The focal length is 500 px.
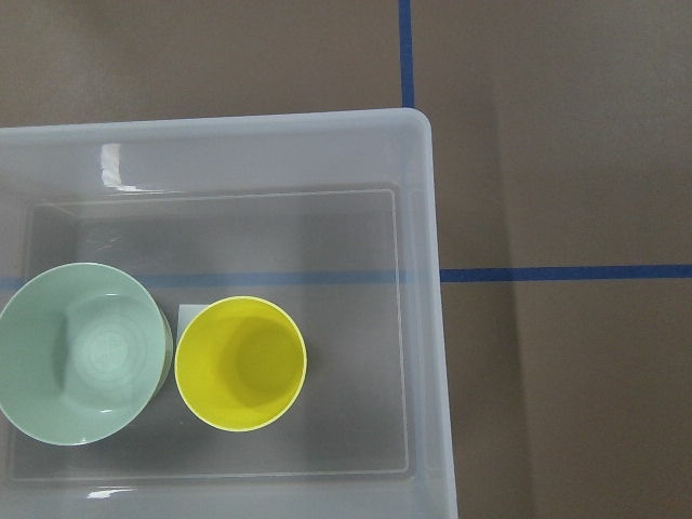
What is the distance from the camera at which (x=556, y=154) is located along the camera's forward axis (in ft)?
1.291

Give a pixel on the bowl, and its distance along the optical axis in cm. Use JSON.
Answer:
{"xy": [82, 353], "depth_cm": 37.7}

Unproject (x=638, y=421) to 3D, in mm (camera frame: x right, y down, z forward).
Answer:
(207, 113, 356)

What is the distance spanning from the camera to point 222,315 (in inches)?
12.58

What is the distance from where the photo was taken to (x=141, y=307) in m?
0.383

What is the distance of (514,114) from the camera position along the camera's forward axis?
0.400 m

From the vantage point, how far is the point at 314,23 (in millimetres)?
421

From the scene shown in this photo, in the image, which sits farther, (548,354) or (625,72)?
(625,72)

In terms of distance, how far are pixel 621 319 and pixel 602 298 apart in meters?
0.019

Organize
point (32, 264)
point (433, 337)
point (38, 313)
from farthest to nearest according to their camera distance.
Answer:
point (32, 264) → point (38, 313) → point (433, 337)

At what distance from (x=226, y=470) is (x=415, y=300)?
0.183 meters

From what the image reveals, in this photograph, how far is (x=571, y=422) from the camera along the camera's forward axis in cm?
35.8

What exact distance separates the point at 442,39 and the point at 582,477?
0.351 metres

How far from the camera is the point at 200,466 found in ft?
1.189

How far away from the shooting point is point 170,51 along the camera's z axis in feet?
1.382

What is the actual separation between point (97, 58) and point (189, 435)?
0.317 meters

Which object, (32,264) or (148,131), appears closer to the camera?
(148,131)

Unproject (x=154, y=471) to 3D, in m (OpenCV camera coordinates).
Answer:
(-0.139, 0.151, 0.362)

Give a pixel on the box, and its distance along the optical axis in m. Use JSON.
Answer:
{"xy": [427, 324], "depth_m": 0.297}

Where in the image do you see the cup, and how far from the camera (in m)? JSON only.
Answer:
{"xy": [240, 361], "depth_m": 0.369}
